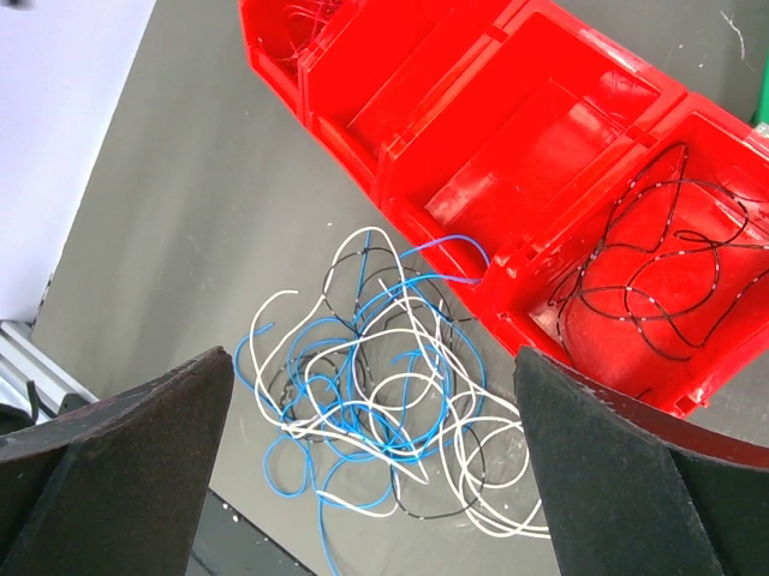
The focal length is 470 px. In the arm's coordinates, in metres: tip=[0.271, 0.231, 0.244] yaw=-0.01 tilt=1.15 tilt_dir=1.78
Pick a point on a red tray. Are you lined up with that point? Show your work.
Red tray: at (493, 123)
Spot straight below the gripper: (512, 382)
Gap right in the image: about 0.002 m
Gap up in the image: about 0.199 m
Image right, in the arm's axes = (cos(yaw), sin(yaw)) = (cos(-0.01), sin(-0.01)) = (1.000, -0.010)
Image up, in the arm's axes = (-sin(yaw), cos(yaw)) = (0.010, 1.000)
Move = gap right * image right + gap up * image up = 0.002 * (1.000, -0.010) + 0.199 * (0.010, 1.000) = (0.004, 0.199) m
Target = tip + move = (0.271, 0.231) + (0.004, 0.199) = (0.275, 0.430) m
Distance to move = sqrt(0.004^2 + 0.199^2) = 0.199 m
Lined up (within 0.02 m)? 0.199 >= 0.02, so no
